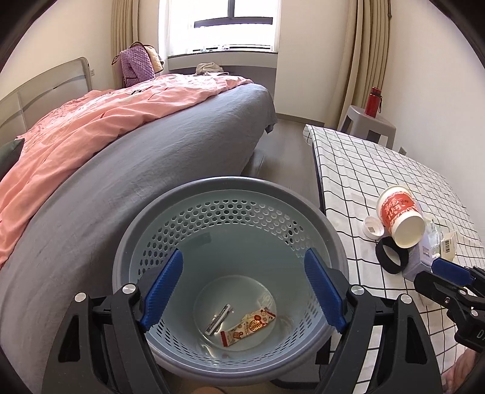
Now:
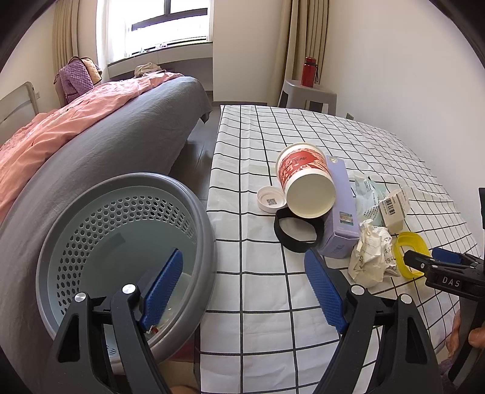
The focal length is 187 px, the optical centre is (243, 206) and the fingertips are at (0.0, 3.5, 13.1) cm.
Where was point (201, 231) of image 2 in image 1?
[339, 248]
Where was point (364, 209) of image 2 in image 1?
[430, 245]
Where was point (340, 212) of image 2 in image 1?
[423, 247]
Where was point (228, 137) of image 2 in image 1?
[328, 162]
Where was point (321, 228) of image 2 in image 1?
[405, 256]
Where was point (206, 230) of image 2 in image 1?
[342, 248]
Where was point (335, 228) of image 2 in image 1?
[421, 258]
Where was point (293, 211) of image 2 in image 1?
[395, 241]
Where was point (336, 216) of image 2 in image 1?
[420, 249]
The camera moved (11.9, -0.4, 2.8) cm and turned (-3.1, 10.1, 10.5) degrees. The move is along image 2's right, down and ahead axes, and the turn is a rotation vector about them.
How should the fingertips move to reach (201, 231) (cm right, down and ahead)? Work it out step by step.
Match in image 1: (339, 248)
Lens distortion: too large to triangulate
Depth ≈ 17.4 cm
Right of the camera = (x − centre x) × depth ÷ focal length = (201 − 243) × 17.4 ÷ 187 = -3.9 cm
Down from the camera = (y − centre y) × depth ÷ focal length = (231 − 206) × 17.4 ÷ 187 = 2.3 cm
From the fingertips = (right, down, depth) − fingertips = (-3.9, 2.3, 17.4) − (0.0, 3.5, 13.1) = (-3.9, -1.2, 4.3) cm
Between the fingers? no
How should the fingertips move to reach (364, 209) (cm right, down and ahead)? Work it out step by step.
Match in image 1: (430, 245)
Lens distortion: too large to triangulate
Depth ≈ 21.9 cm
Right of the camera ≈ 16.7 cm
Down from the camera ≈ 0.4 cm
From the fingertips = (right, down, depth) − fingertips = (16.7, 0.4, 21.9) − (0.0, 3.5, 13.1) = (16.7, -3.1, 8.8) cm
Between the fingers? no
